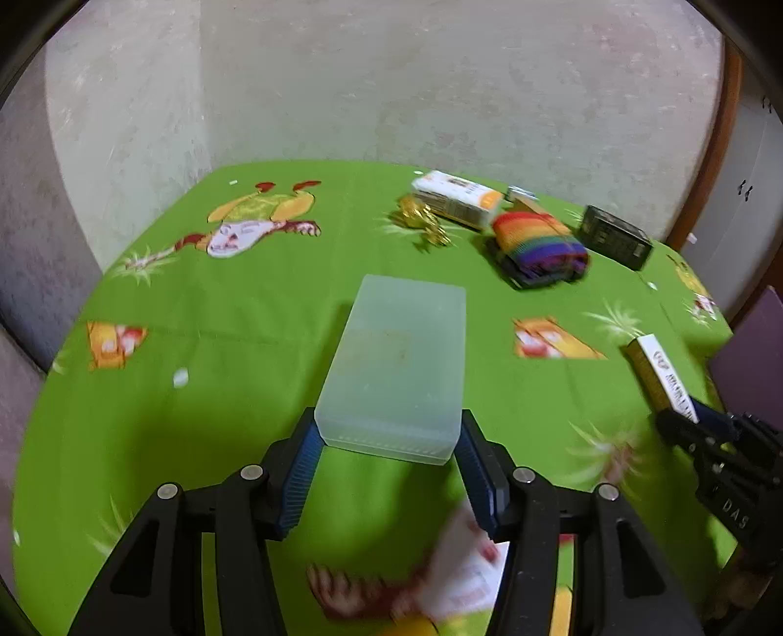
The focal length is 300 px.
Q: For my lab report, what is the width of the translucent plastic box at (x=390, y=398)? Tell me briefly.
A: 0.049 m, roughly.
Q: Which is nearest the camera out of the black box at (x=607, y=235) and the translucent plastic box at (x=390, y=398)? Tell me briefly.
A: Closer: the translucent plastic box
